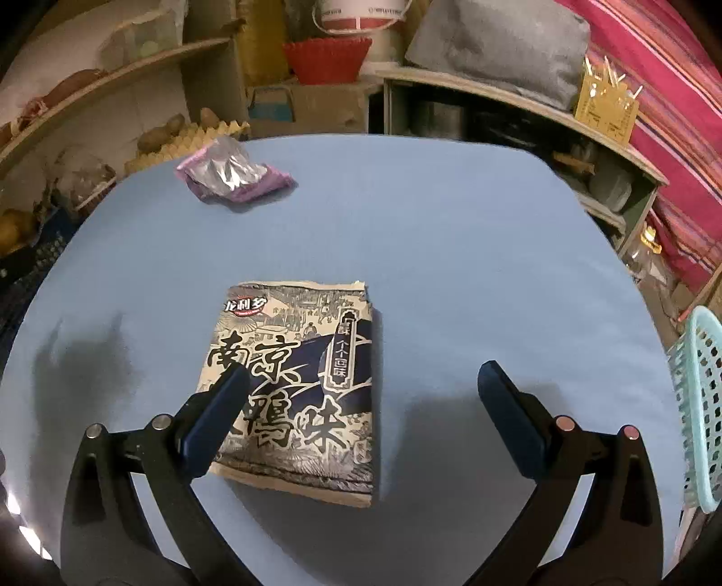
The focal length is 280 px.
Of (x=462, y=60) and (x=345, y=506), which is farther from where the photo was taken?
(x=462, y=60)

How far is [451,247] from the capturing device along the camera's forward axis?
0.648 feet

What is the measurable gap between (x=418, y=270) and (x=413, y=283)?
0.012m

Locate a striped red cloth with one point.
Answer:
[677,90]

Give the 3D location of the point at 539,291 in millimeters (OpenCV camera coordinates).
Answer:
(127, 3, 169)

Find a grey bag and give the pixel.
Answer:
(501, 45)

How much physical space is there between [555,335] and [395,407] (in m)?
0.114

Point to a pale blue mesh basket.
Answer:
[700, 406]

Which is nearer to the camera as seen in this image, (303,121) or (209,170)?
(209,170)

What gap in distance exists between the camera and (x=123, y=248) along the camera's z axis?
21.6 cm

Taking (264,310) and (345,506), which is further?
(264,310)

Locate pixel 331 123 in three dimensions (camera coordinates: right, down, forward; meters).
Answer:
(-0.063, -0.365, 0.543)

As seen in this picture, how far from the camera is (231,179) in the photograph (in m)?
0.207

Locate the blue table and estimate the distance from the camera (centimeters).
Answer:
(451, 235), 20.7 centimeters

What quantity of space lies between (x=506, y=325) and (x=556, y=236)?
127 millimetres

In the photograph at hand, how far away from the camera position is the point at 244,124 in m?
0.597

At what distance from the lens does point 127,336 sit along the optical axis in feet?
0.494

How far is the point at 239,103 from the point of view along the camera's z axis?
1.845 ft

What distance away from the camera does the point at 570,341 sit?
142 mm

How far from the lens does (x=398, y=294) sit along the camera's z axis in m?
0.171

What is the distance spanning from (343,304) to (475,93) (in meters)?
0.586

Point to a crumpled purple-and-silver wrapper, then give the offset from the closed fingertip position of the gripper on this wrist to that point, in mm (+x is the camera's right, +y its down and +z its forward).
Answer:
(233,174), offset (-110, -133, 78)

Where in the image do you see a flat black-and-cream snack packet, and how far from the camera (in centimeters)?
[298, 383], 12.2 centimeters
